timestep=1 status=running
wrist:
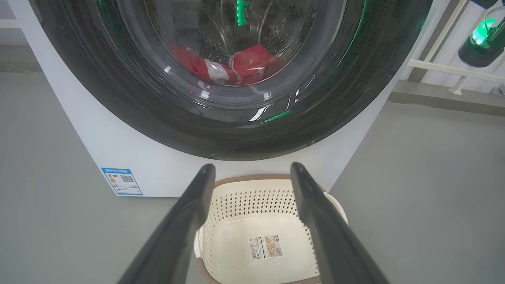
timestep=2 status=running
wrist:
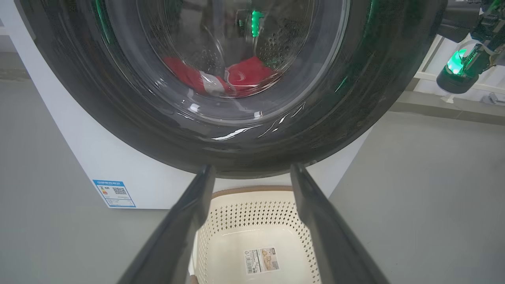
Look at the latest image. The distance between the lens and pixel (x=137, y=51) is 28.9 centimetres.
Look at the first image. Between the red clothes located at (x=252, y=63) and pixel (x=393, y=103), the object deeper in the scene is pixel (x=393, y=103).
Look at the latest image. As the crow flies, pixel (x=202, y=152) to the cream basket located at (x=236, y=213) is 22.7 centimetres.
